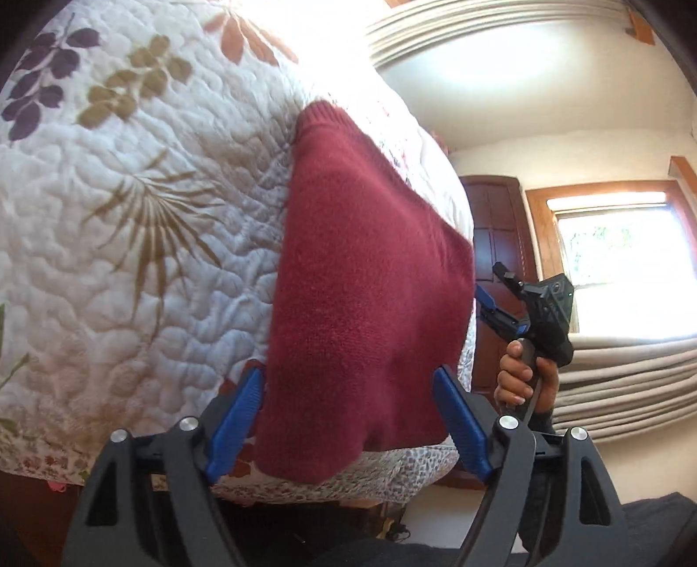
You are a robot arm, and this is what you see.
Question: Please determine how far apart point (313,234) and point (359,209) are. Use m.
Answer: Approx. 0.043 metres.

Question: please estimate depth for point (547,351)
Use m.
Answer: Approx. 0.261 metres.

Question: Tell me how far into the scene point (359,209) sits, measured from the camera. Use m.
Answer: Approx. 0.195 metres.

Question: From this vantage point, how far off is point (313,234)? Use m.
Answer: Approx. 0.175 metres.

